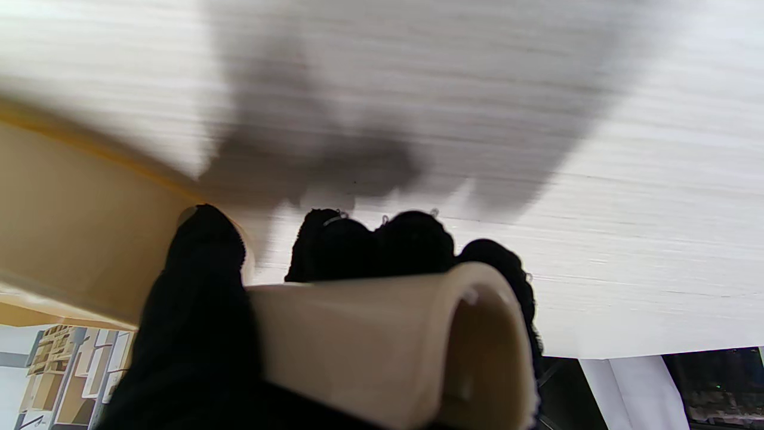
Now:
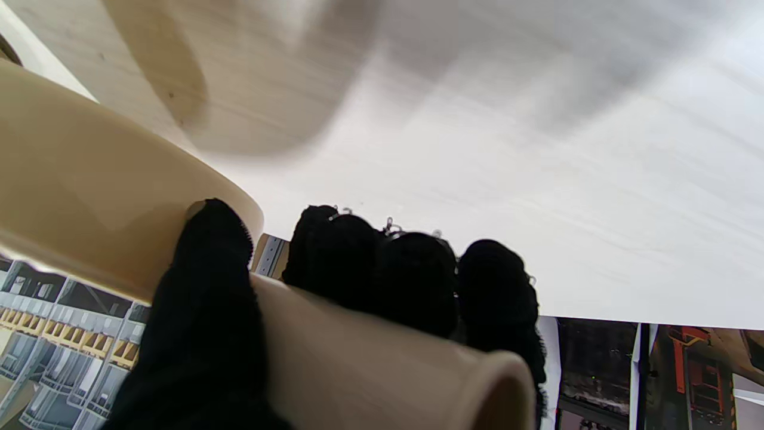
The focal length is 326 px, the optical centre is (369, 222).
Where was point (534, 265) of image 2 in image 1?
[624, 335]
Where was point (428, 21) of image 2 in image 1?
[472, 201]
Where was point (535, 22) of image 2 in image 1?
[584, 187]
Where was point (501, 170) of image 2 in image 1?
[569, 277]
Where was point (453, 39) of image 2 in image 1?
[500, 207]
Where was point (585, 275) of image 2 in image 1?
[688, 336]
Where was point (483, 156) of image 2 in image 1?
[547, 270]
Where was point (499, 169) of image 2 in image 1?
[567, 277]
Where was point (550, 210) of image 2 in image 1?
[633, 296]
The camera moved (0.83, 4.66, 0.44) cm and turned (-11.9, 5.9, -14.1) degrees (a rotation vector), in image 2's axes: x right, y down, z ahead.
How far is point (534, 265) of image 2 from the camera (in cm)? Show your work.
Same point in image 1: (624, 335)
Lens distortion: small
Corrected for the turn = (624, 335) rotated by (11.9, -5.9, 14.1) degrees = (538, 306)
Parallax in y = 306 - 265 = 41 px
Pixels from centre = 306 - 222 = 84 px
Depth = (focal length * move down - pixels from centre * move ahead) / parallax = (326 * 4.66 - 84 * 0.44) / 41 = (1519.16 - 36.96) / 41 = 1482.2 / 41 = 36.2 cm
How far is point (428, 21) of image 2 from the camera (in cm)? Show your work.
Same point in image 1: (472, 201)
Lens distortion: small
Corrected for the turn = (472, 201) rotated by (11.9, -5.9, 14.1) degrees = (449, 155)
Parallax in y = 155 - 21 = 134 px
Pixels from centre = 155 - 222 = -67 px
Depth = (focal length * move down - pixels from centre * move ahead) / parallax = (326 * 4.66 - (-67) * 0.44) / 134 = (1519.16 - (-29.48)) / 134 = 1548.64 / 134 = 11.6 cm
